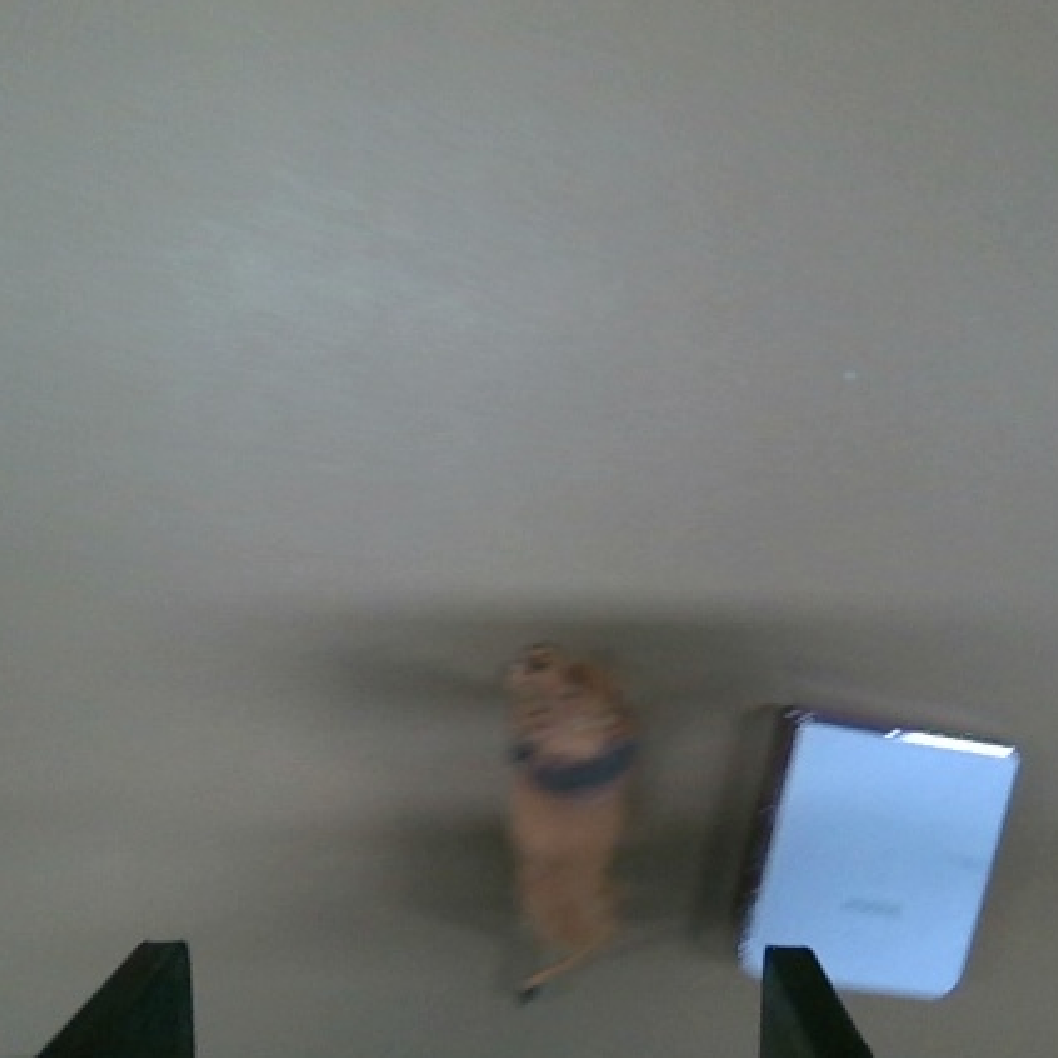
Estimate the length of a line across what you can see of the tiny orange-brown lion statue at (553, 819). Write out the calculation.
True span ≈ 3.1 cm
Opposite edges: (510, 821), (623, 817)
Span in the image = √((623 − 510)² + (821 − 817)²) = 113 px
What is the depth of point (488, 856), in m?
0.311
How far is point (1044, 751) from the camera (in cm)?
31.5
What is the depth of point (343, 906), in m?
0.312
